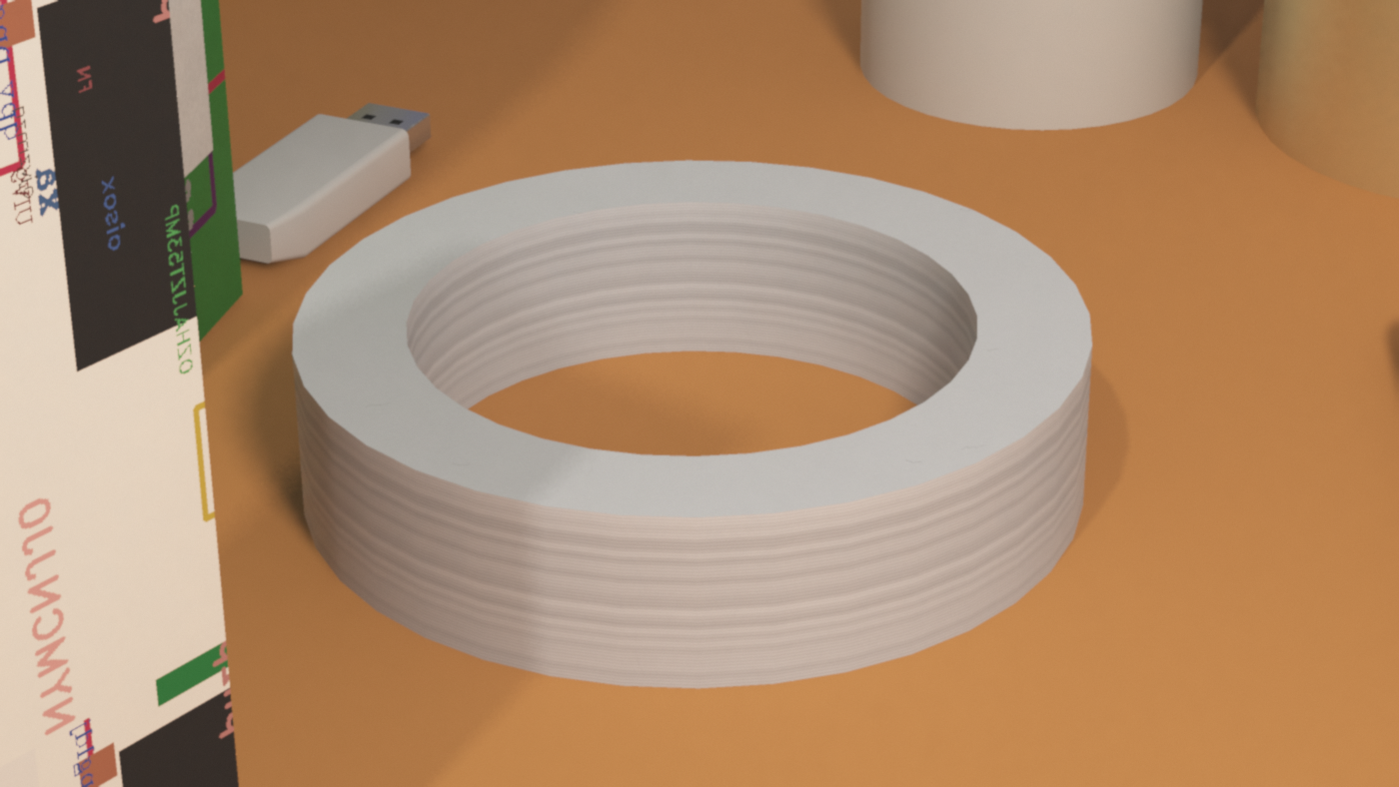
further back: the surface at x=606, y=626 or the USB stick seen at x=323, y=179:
the USB stick seen at x=323, y=179
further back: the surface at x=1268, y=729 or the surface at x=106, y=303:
the surface at x=1268, y=729
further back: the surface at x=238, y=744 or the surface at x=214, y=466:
the surface at x=214, y=466
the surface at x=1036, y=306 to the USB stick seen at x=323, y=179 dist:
13.1 centimeters
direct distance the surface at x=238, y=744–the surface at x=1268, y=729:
12.2 centimeters
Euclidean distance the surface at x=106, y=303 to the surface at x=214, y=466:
14.6 centimeters
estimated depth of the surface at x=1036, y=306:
42.3 centimeters
